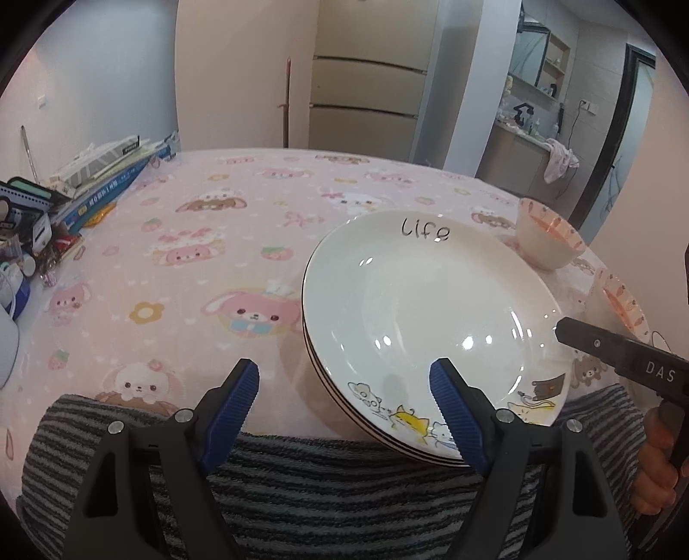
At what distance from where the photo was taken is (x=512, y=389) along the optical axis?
0.142 m

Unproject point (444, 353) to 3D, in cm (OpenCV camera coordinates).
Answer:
(6.8, 4.3, 16.7)

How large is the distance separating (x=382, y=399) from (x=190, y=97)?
6.217 ft

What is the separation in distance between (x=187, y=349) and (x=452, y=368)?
168 millimetres

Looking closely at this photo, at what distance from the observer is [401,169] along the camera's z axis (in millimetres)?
437

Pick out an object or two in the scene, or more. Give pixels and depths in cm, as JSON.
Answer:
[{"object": "striped grey towel", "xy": [302, 496], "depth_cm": 9.3}]

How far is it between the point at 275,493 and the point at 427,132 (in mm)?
1851

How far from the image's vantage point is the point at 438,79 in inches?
46.18

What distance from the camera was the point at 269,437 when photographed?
115mm

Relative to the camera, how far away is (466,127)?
3.670 ft

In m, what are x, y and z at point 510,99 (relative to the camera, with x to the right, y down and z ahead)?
(1.187, -1.362, 1.227)

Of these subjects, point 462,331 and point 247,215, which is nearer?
point 462,331

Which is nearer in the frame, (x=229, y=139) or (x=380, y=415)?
(x=380, y=415)

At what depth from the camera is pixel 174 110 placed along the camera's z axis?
2337 millimetres

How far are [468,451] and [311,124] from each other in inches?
50.31

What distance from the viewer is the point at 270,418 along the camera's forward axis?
0.462 ft

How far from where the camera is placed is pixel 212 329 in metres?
0.176

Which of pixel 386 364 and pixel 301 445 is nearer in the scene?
pixel 301 445
